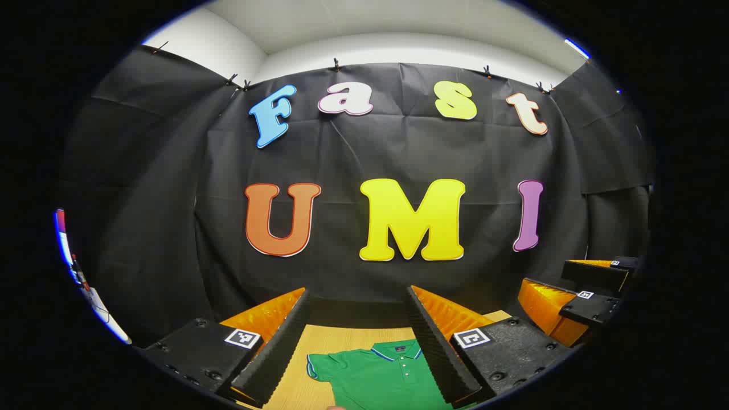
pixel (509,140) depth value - 48.5 centimeters
